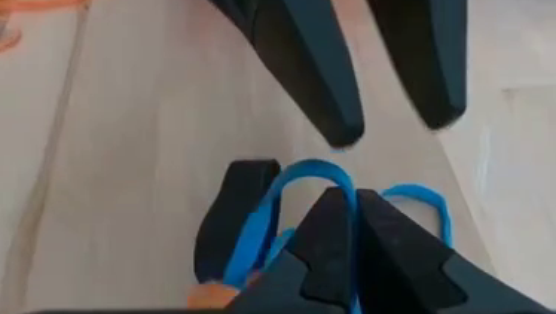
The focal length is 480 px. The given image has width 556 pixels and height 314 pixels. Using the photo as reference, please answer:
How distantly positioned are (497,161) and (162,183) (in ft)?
0.53

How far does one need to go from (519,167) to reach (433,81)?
159 mm

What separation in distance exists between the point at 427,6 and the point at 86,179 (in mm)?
179

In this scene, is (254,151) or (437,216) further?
(254,151)

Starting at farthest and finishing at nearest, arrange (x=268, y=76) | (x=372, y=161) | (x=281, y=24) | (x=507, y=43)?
(x=507, y=43)
(x=268, y=76)
(x=372, y=161)
(x=281, y=24)

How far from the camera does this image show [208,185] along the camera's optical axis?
8.87 inches

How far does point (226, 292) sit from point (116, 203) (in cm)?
7.3

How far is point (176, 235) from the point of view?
209mm

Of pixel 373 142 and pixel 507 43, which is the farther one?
pixel 507 43

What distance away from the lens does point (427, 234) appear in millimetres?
82

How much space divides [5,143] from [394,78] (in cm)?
20.3

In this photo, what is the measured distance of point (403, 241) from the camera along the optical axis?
0.258 ft

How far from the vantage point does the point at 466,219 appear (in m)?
0.21

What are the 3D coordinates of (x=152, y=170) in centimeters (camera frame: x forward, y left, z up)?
(23.0, 5.8, -0.6)

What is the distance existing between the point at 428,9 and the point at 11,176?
0.20m

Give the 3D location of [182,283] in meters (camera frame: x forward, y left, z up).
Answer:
(0.197, 0.037, -0.049)

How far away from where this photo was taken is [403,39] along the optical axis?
11.1cm

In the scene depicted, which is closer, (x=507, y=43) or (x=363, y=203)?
(x=363, y=203)

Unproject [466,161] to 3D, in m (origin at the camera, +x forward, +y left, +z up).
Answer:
(0.234, -0.093, -0.002)

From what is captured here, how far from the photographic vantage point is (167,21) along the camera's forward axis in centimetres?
30.0

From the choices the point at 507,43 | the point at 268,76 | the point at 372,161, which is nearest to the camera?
the point at 372,161

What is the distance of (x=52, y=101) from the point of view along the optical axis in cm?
25.6

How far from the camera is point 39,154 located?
23.6 centimetres
